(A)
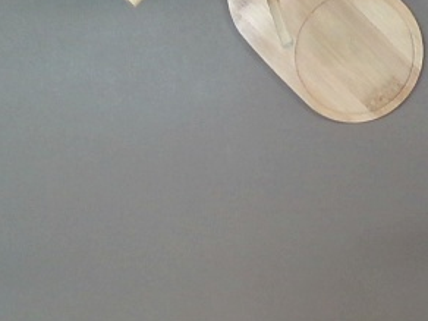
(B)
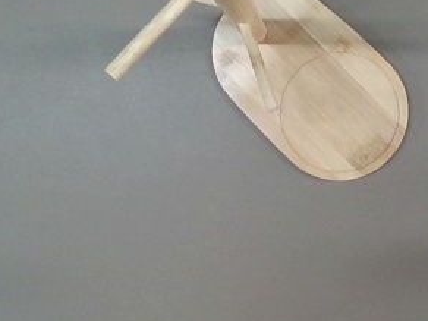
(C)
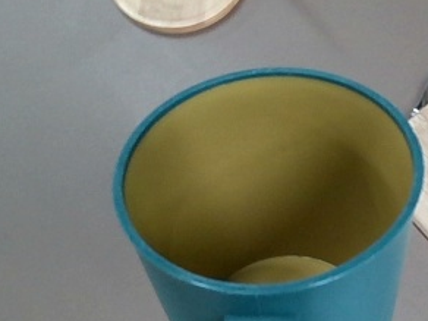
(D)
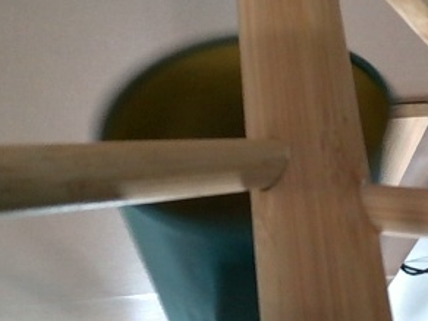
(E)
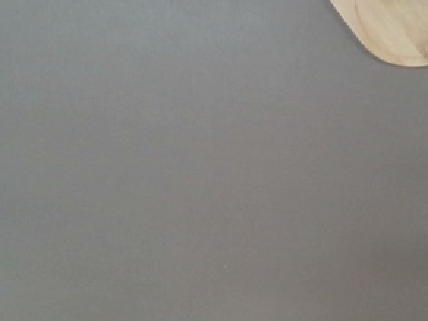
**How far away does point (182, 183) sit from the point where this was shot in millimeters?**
Roughly 640 mm.

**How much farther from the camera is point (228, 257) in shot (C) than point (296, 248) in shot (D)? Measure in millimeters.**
131 mm.

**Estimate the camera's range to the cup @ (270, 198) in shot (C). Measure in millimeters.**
Roughly 219 mm.

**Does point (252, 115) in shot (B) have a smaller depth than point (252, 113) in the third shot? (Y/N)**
N.

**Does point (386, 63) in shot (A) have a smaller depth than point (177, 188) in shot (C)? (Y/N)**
N.

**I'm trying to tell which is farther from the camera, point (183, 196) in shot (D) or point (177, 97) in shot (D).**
Point (177, 97) in shot (D).

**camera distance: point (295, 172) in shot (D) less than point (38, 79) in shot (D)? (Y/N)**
Y.

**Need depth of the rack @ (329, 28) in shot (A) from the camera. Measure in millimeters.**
Roughly 567 mm.

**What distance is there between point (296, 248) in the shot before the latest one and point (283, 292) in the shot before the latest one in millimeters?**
Roughly 8 mm.

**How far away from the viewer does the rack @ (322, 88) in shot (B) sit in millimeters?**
Roughly 563 mm.

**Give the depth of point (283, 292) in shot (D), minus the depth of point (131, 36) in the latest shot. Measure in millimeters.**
-529 mm.

